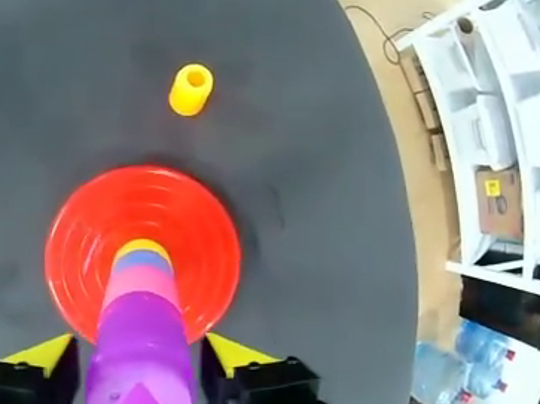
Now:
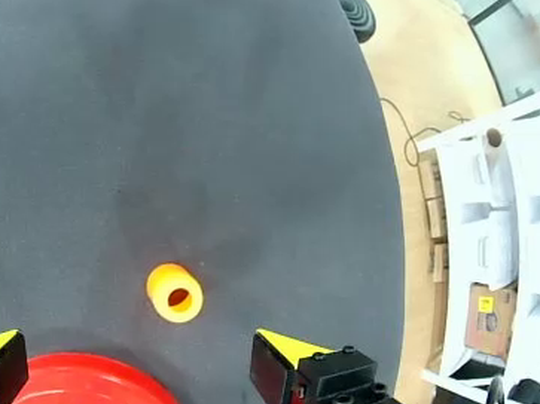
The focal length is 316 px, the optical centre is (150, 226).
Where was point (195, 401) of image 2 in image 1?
[232, 198]
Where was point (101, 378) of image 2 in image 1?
[146, 181]
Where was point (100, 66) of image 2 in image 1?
out of view
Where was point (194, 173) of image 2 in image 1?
[185, 21]
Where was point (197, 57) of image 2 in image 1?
out of view
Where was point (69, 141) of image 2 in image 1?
[86, 19]
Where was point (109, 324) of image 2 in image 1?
[144, 137]
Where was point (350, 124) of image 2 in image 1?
out of view
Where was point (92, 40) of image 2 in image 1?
out of view
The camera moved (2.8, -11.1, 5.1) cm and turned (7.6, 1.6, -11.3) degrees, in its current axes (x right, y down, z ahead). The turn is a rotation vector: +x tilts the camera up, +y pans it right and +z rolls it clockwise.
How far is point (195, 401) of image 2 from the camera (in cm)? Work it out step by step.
Same point in image 1: (232, 198)
Lens distortion: too large to triangulate
Depth by eye ≈ 21.4 cm
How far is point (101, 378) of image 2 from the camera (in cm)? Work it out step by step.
Same point in image 1: (146, 181)
Lens distortion: too large to triangulate
Depth by eye ≈ 19.5 cm
